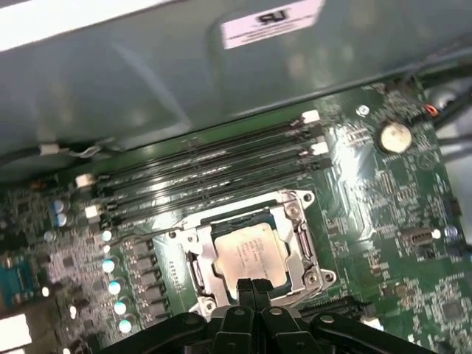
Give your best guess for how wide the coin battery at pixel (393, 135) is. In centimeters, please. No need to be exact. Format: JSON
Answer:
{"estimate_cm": 2}
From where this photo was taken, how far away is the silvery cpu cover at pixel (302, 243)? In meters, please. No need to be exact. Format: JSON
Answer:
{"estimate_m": 0.19}
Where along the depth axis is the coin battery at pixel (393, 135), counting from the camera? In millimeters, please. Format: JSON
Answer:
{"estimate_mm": 191}
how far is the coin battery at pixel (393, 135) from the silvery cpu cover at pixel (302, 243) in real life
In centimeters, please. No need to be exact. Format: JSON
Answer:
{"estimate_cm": 9}
